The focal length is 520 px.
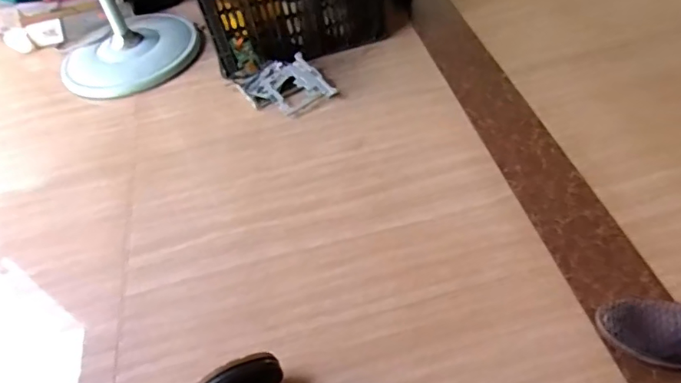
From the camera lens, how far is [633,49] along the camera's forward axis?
1.371m

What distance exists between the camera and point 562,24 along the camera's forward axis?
61.66 inches

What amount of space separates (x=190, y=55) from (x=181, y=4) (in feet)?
1.566

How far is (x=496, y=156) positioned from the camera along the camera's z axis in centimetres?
113.6

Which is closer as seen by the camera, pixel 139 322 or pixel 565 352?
pixel 565 352

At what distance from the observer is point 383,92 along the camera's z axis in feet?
4.352

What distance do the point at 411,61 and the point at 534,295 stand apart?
28.73 inches

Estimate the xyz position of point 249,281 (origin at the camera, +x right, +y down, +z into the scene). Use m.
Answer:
(-0.171, 0.170, 0.998)

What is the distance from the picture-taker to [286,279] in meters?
0.994

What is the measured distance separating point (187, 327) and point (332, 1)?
92.1 centimetres

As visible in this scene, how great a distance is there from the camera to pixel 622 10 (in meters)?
1.594

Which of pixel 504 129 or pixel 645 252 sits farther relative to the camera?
pixel 504 129

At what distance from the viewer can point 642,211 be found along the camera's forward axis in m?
0.988

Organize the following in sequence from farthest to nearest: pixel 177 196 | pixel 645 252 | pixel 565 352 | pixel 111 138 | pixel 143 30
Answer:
pixel 143 30, pixel 111 138, pixel 177 196, pixel 645 252, pixel 565 352

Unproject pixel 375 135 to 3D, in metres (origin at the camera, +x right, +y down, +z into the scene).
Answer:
(0.083, -0.130, 1.217)

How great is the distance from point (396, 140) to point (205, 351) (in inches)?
23.86

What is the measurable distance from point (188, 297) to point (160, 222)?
210 millimetres

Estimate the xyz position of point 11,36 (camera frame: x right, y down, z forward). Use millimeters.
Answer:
(-1081, -511, 1776)

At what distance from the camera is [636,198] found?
3.311 feet

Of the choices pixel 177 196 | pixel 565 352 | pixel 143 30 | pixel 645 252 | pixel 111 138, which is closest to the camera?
pixel 565 352

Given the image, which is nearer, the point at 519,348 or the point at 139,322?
the point at 519,348

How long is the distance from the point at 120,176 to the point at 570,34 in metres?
1.287

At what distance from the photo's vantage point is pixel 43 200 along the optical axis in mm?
1191
